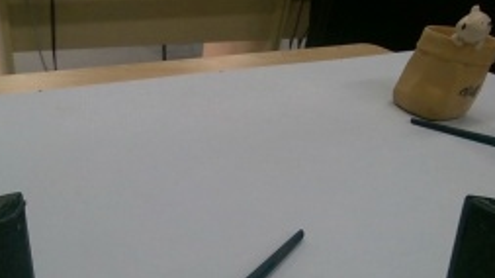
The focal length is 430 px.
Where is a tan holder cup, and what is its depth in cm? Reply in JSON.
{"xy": [439, 85], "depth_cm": 41.0}
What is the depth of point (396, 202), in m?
0.299
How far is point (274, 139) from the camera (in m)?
0.356
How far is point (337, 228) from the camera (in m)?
0.267
